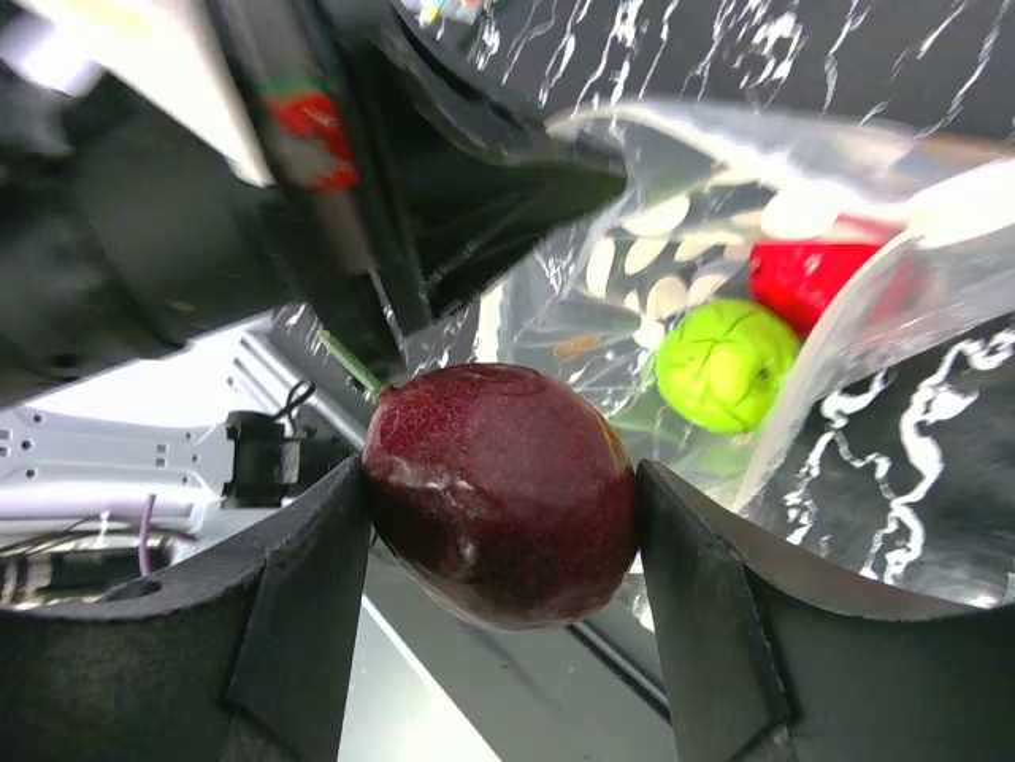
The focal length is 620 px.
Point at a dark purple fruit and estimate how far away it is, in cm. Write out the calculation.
Position in the image: (501, 480)
Endpoints: (494, 366), (506, 628)
Span in pixels = sqrt((506 - 494)**2 + (628 - 366)**2) = 262 px
True span ~ 5.5 cm
Depth = focal length * true span / span in pixels = 620 * 5.5 / 262 = 13.0 cm
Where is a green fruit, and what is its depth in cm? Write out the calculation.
Position in the image: (727, 356)
Endpoints: (693, 421), (753, 301)
Span in pixels = sqrt((753 - 693)**2 + (421 - 301)**2) = 134 px
True span ~ 6.5 cm
Depth = focal length * true span / span in pixels = 620 * 6.5 / 134 = 30.1 cm
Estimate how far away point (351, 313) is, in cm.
14.4
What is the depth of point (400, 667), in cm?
55.2
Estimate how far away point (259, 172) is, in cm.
10.1
